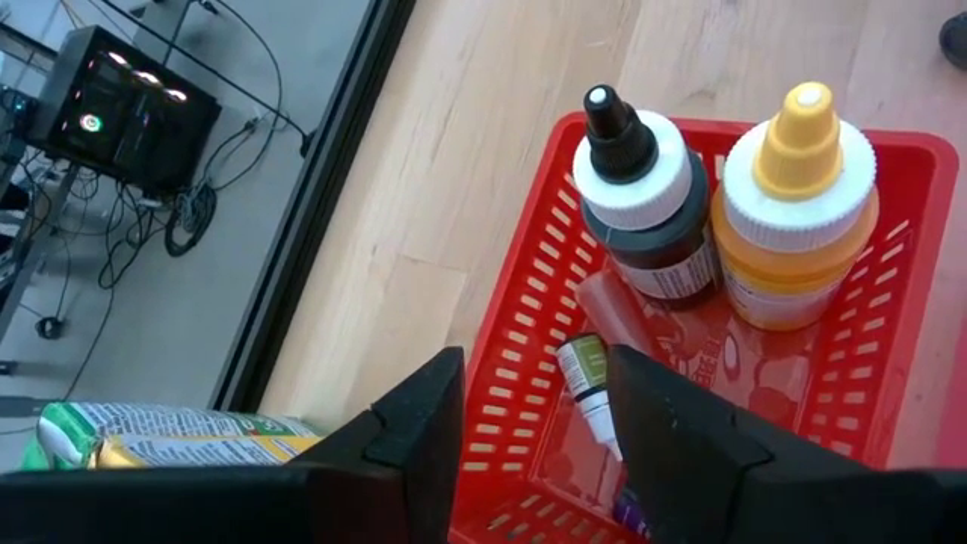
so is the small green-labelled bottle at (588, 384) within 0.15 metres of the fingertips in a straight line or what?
Yes
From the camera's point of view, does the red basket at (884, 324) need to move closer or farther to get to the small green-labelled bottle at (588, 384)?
Farther
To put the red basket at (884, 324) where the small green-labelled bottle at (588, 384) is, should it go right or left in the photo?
Left
